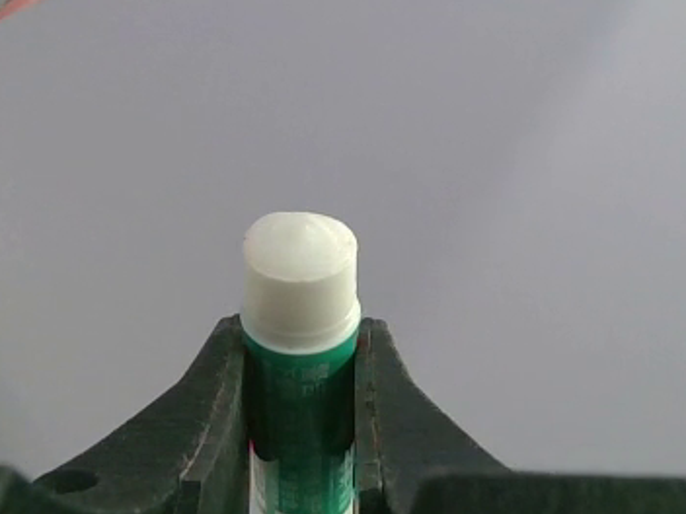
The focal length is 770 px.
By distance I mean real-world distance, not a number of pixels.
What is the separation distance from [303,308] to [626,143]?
679 millimetres

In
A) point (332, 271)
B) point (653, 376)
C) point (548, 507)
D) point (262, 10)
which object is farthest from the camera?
point (262, 10)

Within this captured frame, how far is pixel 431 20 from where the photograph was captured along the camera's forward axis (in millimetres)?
748

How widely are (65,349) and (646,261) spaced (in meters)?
0.581

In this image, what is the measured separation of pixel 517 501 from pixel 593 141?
2.441ft

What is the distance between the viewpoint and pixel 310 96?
761 mm

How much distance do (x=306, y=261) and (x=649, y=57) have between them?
2.310 ft

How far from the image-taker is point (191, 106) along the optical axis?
774mm

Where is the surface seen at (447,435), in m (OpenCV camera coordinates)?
(0.012, 0.021, 0.089)

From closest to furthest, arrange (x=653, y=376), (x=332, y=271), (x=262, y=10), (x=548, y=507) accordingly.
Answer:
(x=548, y=507) → (x=332, y=271) → (x=653, y=376) → (x=262, y=10)

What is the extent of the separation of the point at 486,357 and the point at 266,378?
0.643 meters

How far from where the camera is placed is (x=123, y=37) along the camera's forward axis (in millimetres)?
784

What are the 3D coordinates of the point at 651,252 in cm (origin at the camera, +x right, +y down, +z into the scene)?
(29.3, -0.5, 72.2)

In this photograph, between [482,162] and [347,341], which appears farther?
[482,162]

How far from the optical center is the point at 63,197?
0.787m

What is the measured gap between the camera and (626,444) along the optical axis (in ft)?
2.373

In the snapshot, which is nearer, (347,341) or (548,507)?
(548,507)

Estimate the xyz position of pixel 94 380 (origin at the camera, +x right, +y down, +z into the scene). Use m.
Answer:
(-0.253, 0.125, 0.778)

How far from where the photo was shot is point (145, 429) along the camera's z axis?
9.1 centimetres

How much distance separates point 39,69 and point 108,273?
22.8 cm

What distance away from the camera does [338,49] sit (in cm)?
75.8

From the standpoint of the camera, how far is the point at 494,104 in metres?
0.740

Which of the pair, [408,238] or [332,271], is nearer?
[332,271]
